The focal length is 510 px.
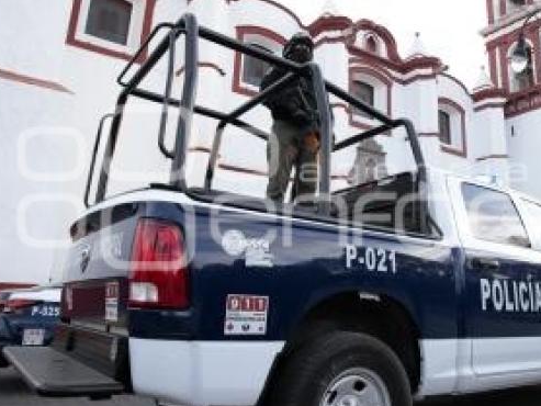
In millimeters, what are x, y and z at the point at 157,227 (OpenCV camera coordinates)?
(-520, 113, 2457)

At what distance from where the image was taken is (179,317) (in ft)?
7.65

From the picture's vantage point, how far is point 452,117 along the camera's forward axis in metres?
22.7

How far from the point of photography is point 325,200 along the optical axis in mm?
2882

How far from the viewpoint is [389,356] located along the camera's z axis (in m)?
2.70

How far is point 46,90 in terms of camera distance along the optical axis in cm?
1172

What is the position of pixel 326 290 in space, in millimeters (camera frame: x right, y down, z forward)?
(299, 457, 2671)

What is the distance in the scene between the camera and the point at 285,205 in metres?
2.78

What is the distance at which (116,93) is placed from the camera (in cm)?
1425

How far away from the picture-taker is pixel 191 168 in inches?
514

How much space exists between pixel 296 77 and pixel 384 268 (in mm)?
1304

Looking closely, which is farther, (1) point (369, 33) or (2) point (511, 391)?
(1) point (369, 33)

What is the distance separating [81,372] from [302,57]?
2785 mm

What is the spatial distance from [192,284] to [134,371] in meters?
0.47

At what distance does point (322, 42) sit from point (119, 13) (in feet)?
22.3

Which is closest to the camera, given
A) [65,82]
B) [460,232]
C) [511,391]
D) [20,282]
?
[460,232]

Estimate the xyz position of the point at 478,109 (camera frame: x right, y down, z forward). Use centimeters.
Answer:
(996, -448, 2321)

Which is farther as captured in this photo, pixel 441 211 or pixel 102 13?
pixel 102 13

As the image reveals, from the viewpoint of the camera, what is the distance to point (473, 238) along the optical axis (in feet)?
11.6

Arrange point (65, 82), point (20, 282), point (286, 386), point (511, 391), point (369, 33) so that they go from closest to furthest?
point (286, 386) < point (511, 391) < point (20, 282) < point (65, 82) < point (369, 33)

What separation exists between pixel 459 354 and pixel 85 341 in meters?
2.27

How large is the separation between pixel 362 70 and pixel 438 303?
697 inches
